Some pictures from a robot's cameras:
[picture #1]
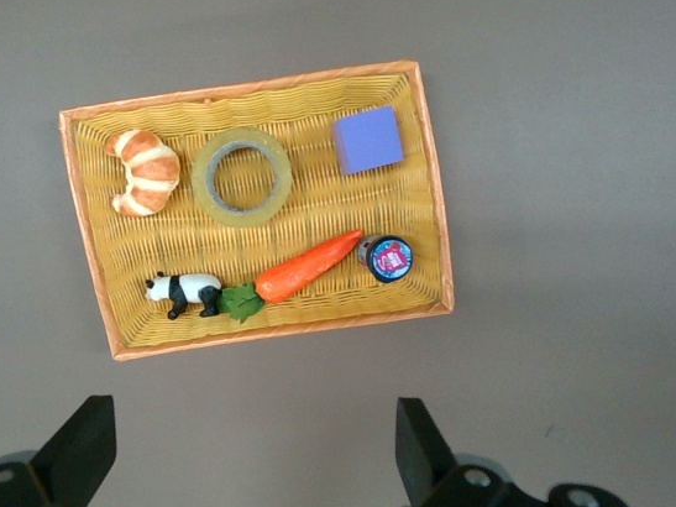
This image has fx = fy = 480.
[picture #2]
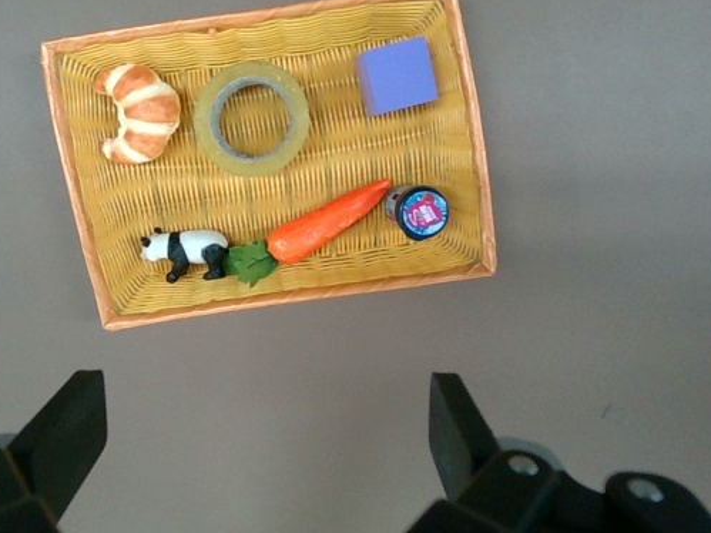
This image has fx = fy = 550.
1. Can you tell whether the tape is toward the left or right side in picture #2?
left
